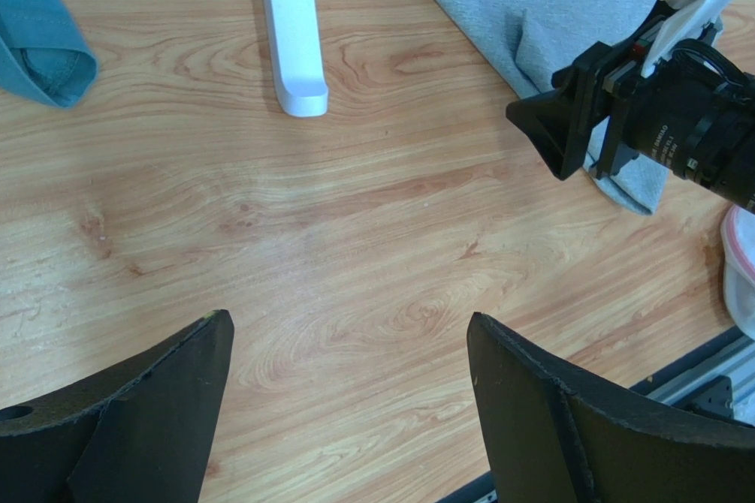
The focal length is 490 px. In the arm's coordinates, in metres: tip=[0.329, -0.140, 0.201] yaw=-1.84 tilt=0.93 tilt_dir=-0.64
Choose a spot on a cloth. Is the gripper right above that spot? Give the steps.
Cloth: pixel (5, 28)
Going straight down, the gripper lands at: (222, 282)
Gap right in the image ≈ -0.115 m
Gap up in the image ≈ 0.131 m
Image right, in the arm's axes = (cos(yaw), sin(yaw)) = (cos(-1.84), sin(-1.84)) = (-0.266, -0.964)
Image up, in the arm's axes = (-sin(yaw), cos(yaw)) = (0.964, -0.266)
Move = gap right × image right + gap up × image up = -0.115 × (-0.266, -0.964) + 0.131 × (0.964, -0.266) = (0.157, 0.076) m
Goal = tip + move = (0.329, -0.140) + (0.157, 0.076) = (0.486, -0.064) m
Distance to move = √(0.157² + 0.076²) = 0.174 m
Lined up (within 0.02 m)? 0.174 ≥ 0.02, so no
